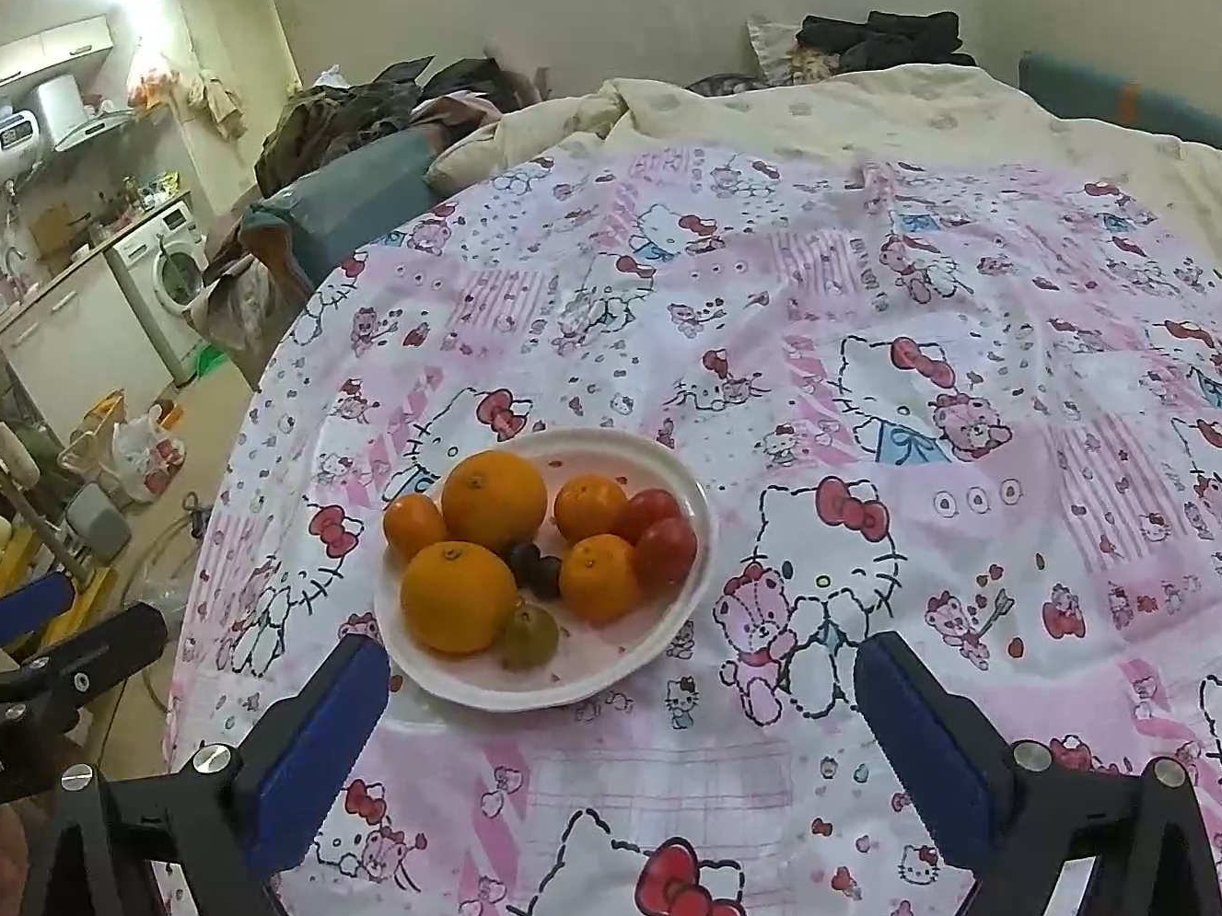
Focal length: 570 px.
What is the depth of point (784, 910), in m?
0.17
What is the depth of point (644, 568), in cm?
28.1
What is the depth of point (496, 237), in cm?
61.8
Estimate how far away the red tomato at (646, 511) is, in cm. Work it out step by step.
True size ≈ 3.7 cm
Endpoints: (615, 533), (672, 495)
Size in pixels = √((672 - 615)² + (533 - 495)²) = 69 px
Distance from the camera = focal length · true size / size in pixels = 570 · 3.7 / 69 = 30.6 cm
